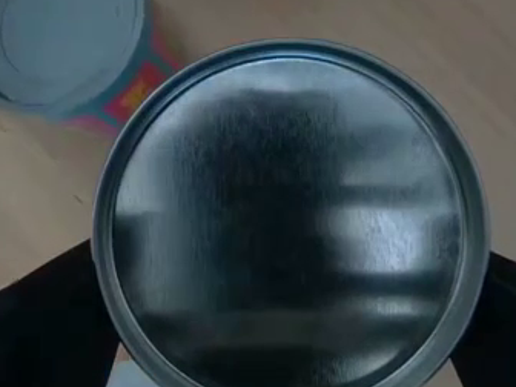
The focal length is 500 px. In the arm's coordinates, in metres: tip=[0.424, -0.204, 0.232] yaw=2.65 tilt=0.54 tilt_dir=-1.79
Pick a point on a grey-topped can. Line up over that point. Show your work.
Grey-topped can: at (292, 215)
Going straight down, the gripper lands at: (289, 258)
Error right in the image ≈ 0.003 m
Error up in the image ≈ 0.007 m
Image right, in the arm's axes = (cos(yaw), sin(yaw)) = (cos(2.65), sin(2.65)) = (-0.882, 0.472)
Image up, in the arm's axes = (-sin(yaw), cos(yaw)) = (-0.472, -0.882)
Move = error right × image right + error up × image up = 0.003 × (-0.882, 0.472) + 0.007 × (-0.472, -0.882) = (-0.006, -0.005) m
New position = tip + move = (0.424, -0.204) + (-0.006, -0.005) = (0.418, -0.209) m
Distance to move = √((-0.006)² + (-0.005)²) = 0.008 m
Already lined up (within 0.02 m)? 0.008 < 0.02, so yes
